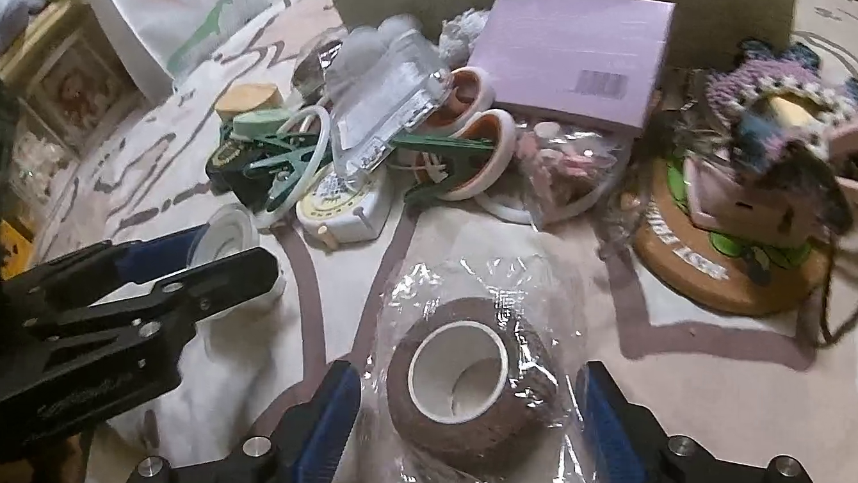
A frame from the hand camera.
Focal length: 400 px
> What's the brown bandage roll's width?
4.9 centimeters wide.
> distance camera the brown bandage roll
Estimated at 11.4 centimeters.
